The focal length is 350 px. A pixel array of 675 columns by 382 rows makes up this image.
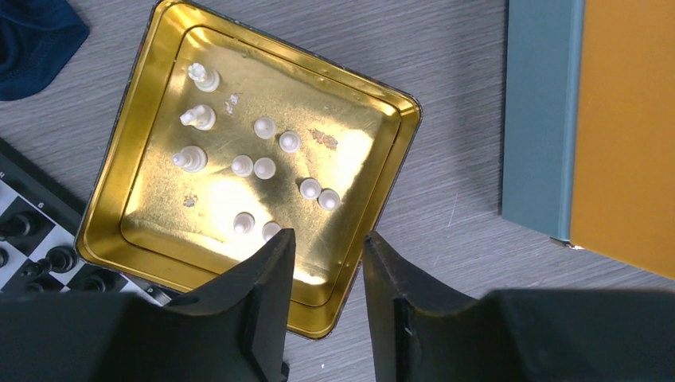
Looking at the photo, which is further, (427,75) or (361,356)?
(361,356)

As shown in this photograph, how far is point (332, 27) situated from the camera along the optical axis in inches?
9.93

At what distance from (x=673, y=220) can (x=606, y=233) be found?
0.111ft

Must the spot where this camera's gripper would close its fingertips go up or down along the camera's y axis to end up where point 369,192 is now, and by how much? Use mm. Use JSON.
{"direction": "up", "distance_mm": 20}

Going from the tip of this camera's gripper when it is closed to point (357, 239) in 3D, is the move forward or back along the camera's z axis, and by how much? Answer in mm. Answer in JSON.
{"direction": "forward", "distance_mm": 112}

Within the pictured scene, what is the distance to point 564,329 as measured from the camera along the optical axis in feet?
0.10

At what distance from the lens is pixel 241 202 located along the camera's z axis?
26.1 centimetres

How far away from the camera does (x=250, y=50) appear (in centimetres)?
24.6

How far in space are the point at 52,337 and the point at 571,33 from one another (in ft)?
0.82

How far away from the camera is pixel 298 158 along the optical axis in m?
0.26

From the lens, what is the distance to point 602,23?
17.3 centimetres

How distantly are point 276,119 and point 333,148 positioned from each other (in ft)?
0.16

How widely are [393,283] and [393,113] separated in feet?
0.64

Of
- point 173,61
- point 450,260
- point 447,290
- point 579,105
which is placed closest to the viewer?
point 447,290

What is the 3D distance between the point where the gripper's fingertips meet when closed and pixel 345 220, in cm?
11.9

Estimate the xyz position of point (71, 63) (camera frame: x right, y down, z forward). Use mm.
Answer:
(-188, -95, 244)

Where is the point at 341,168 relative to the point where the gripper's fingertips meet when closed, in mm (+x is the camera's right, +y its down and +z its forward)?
(9, -39, 113)

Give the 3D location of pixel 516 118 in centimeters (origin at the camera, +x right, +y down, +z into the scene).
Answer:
(13.3, -5.6, 24.9)

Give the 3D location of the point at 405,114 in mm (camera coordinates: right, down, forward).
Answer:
(52, -58, 247)

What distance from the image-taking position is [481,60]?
26.2 centimetres

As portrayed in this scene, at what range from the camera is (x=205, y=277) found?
0.26 metres

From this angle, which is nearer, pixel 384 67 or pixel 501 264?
pixel 384 67

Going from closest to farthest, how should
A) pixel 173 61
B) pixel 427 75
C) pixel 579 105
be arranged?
1. pixel 579 105
2. pixel 173 61
3. pixel 427 75

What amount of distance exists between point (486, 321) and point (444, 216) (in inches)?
9.82

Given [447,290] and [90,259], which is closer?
[447,290]

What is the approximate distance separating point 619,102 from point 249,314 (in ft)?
0.64

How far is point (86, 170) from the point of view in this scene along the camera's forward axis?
25.4 cm
